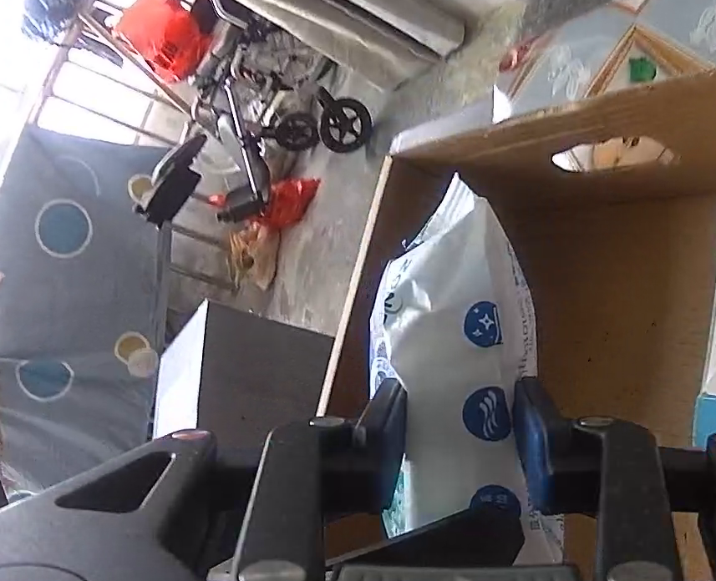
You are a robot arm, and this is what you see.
* **larger camera distance point (446, 110) or point (26, 98):** Point (26, 98)
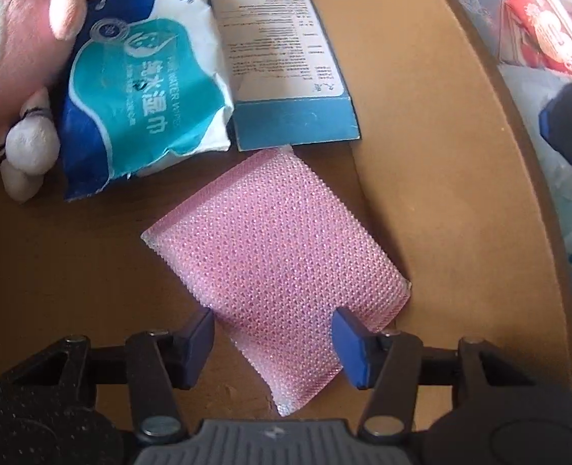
* **larger camera distance point (163, 274) or point (551, 246):** Point (163, 274)
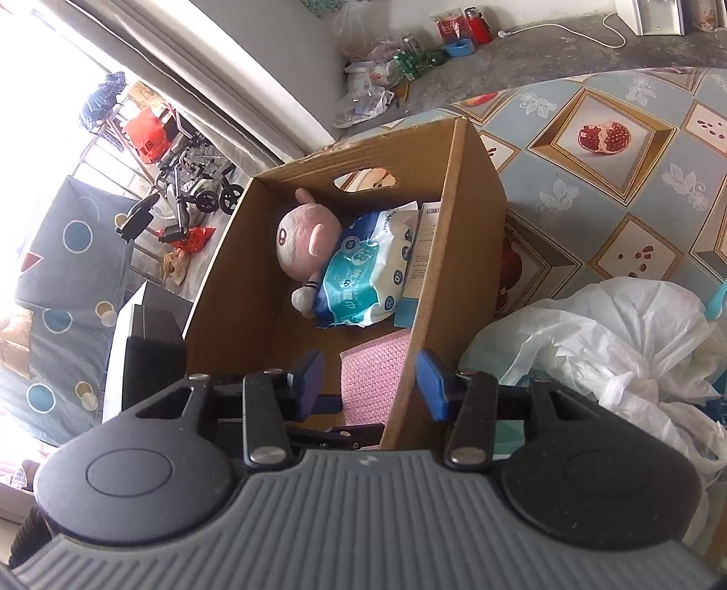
* **larger camera distance point (525, 196) or point (271, 22):** Point (271, 22)
